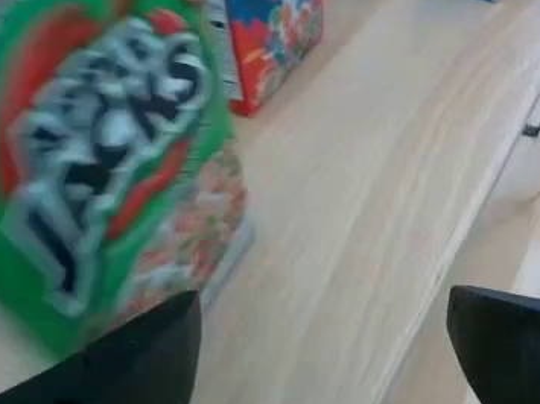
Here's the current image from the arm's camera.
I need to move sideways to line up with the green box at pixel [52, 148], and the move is 0.054 m left.
